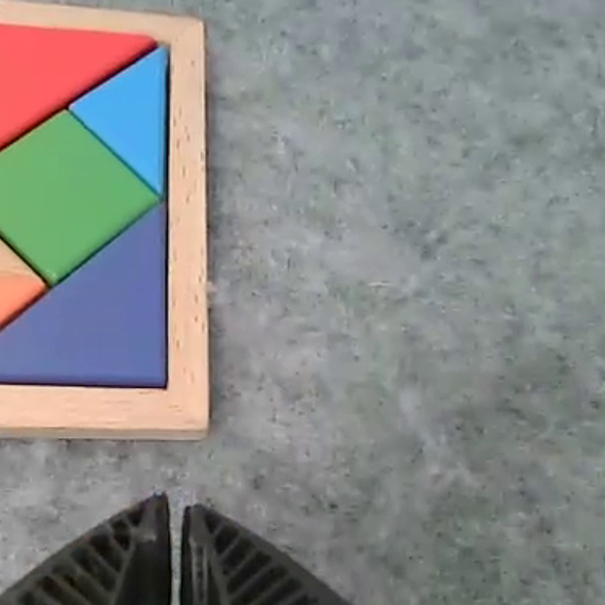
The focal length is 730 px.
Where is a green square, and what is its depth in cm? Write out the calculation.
Pixel: (57, 193)
Edge pixels: (8, 146), (104, 242)
Apparent size = √((104 - 8)² + (242 - 146)²) = 136 px
Real size ≈ 3.6 cm
Depth = focal length × real size / apparent size = 730 × 3.6 / 136 = 19.3 cm
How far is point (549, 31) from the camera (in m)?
0.215
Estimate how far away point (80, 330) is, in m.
0.171
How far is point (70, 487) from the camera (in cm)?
16.0
